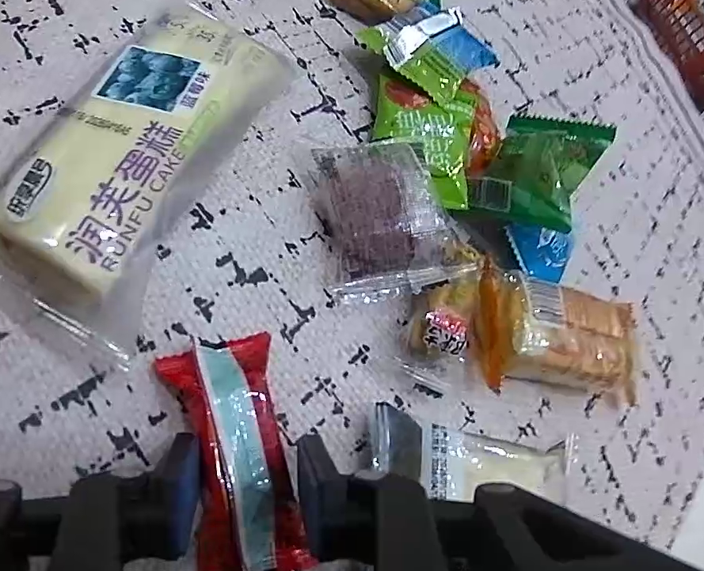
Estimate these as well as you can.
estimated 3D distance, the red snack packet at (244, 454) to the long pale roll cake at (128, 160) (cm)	8.2
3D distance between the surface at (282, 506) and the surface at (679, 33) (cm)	60.7
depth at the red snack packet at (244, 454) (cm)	13.8
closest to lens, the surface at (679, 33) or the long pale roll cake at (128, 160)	long pale roll cake at (128, 160)
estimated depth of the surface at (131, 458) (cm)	14.0
